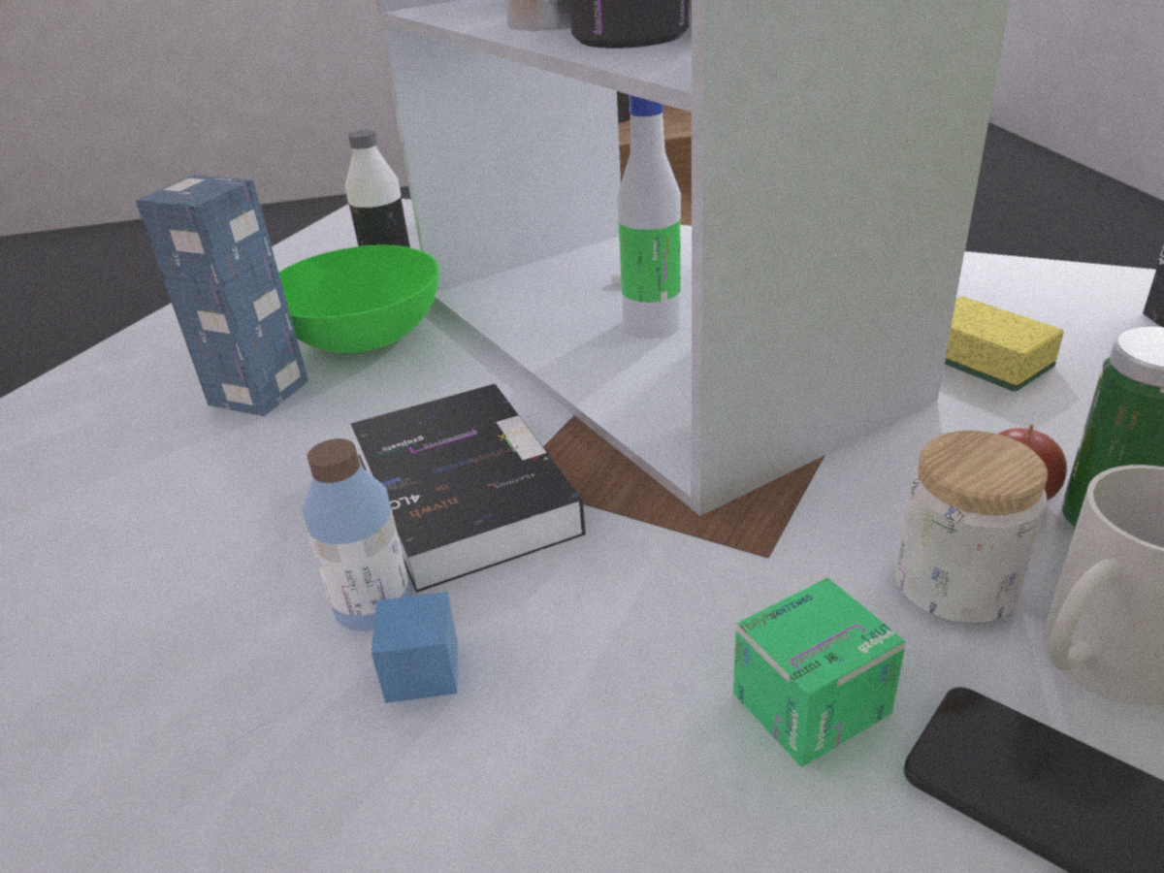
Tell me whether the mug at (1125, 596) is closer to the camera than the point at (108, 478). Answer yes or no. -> yes
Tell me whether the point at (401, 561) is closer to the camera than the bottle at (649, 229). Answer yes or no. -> yes
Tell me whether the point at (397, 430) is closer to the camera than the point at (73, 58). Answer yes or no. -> yes
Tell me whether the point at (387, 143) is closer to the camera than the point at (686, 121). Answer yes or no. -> no
